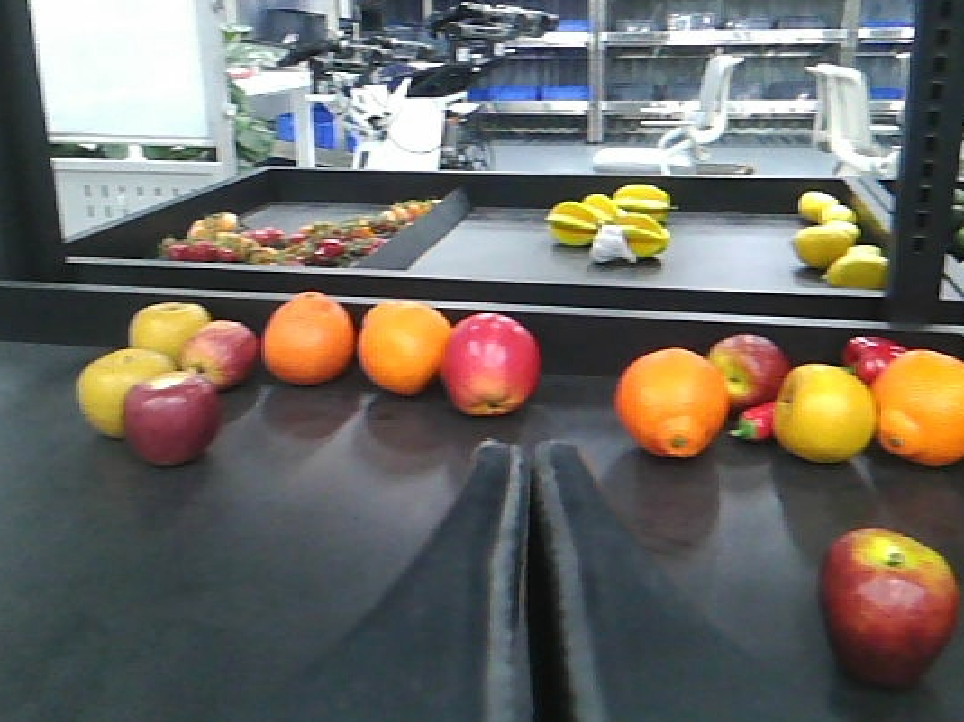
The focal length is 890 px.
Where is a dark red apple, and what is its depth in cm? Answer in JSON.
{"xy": [175, 406], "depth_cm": 75.0}
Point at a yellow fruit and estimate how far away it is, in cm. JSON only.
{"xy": [824, 406], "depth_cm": 73.2}
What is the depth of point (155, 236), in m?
1.47
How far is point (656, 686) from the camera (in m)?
0.07
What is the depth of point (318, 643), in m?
0.55
